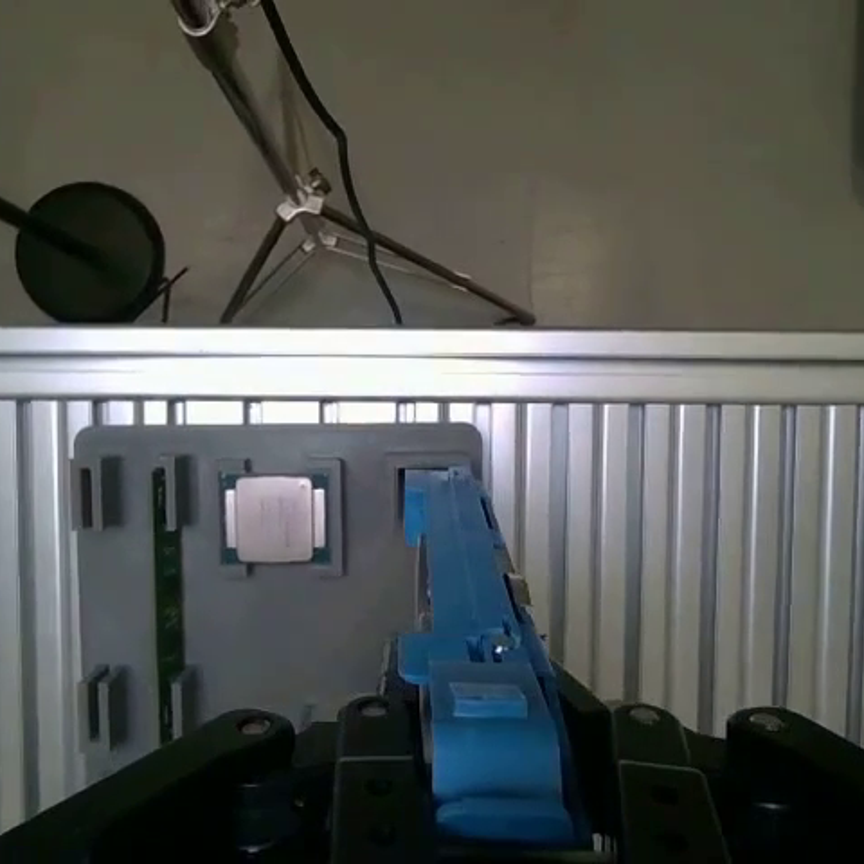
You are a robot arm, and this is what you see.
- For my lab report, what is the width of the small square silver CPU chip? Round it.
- Maybe 4 cm.
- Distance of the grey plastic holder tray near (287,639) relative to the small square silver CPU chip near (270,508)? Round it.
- My estimate is 7 cm.
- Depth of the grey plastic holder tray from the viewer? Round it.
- Roughly 36 cm.
